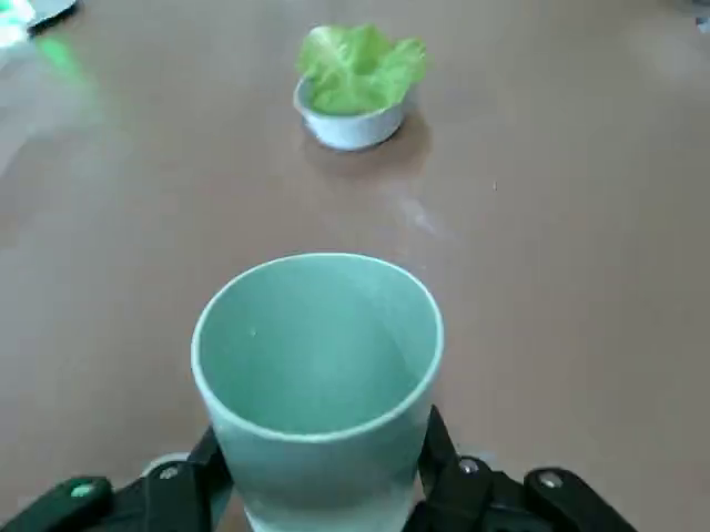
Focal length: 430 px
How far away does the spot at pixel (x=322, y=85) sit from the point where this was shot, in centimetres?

around 43.8 cm

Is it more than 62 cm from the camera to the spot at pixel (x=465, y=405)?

no

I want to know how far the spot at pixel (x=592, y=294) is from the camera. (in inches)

around 12.3 in

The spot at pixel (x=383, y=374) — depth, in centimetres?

around 15.1 cm

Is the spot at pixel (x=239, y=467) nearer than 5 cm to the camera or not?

no

